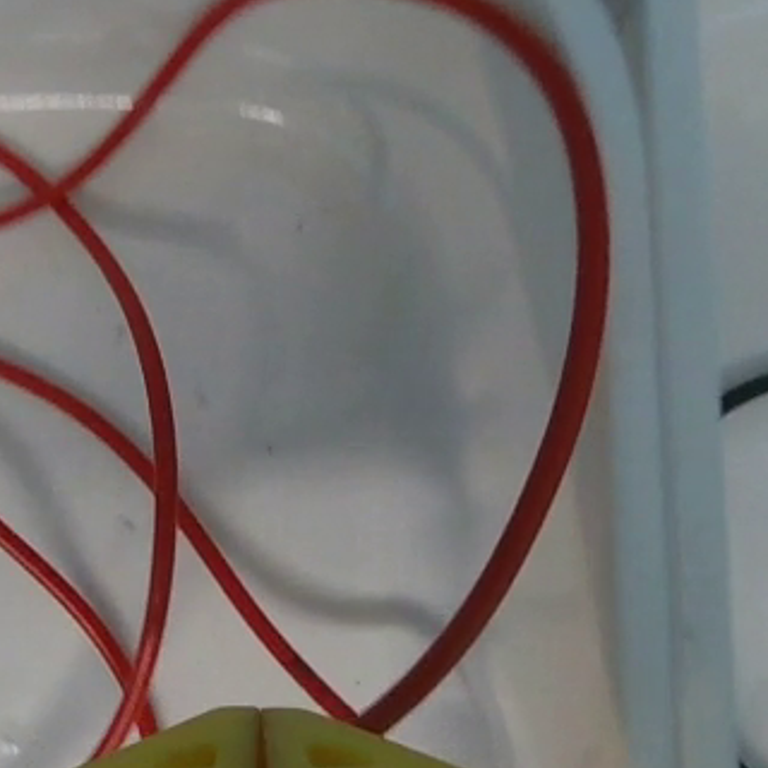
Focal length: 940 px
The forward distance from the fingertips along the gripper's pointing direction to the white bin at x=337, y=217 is 88 millimeters.
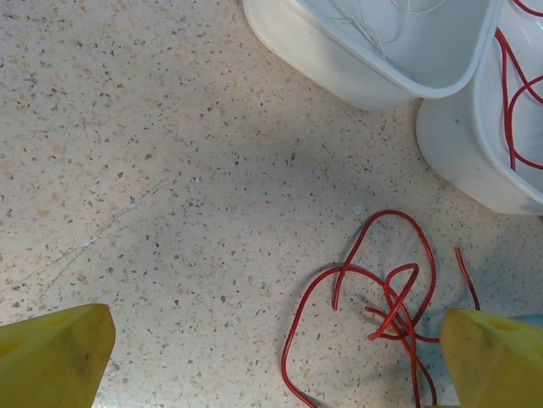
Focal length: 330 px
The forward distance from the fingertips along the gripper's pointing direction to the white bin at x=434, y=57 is 203 millimeters.
